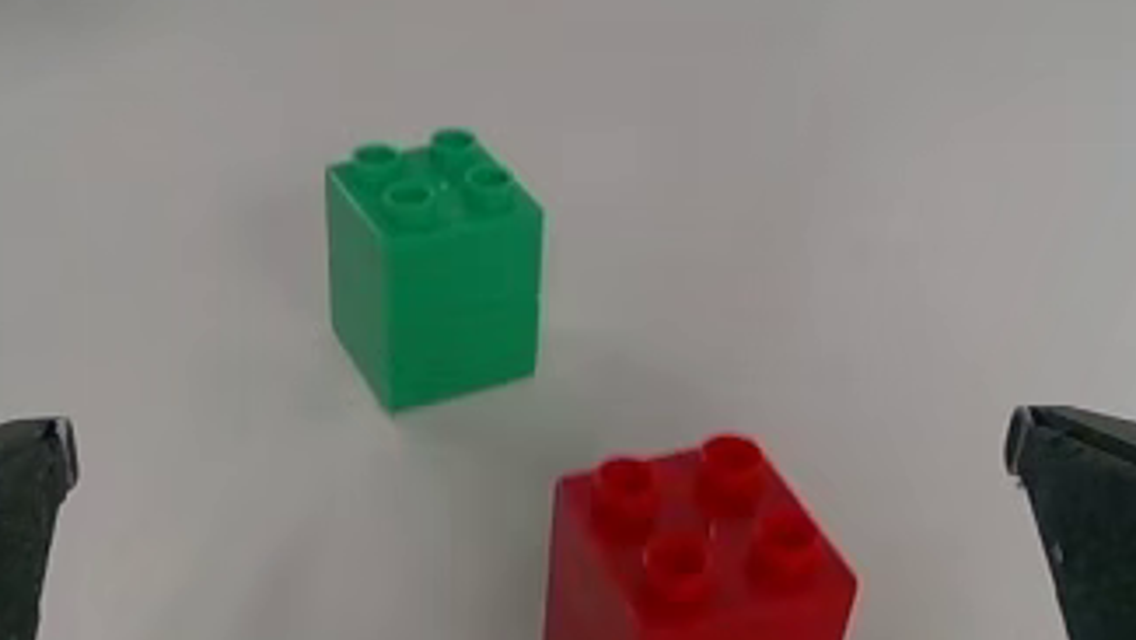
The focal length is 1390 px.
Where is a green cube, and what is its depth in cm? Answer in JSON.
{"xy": [431, 229], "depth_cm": 24.0}
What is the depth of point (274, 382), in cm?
26.5
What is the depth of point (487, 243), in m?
0.244
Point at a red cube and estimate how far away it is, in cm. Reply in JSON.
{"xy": [697, 592], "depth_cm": 16.9}
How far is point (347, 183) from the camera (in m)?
0.252
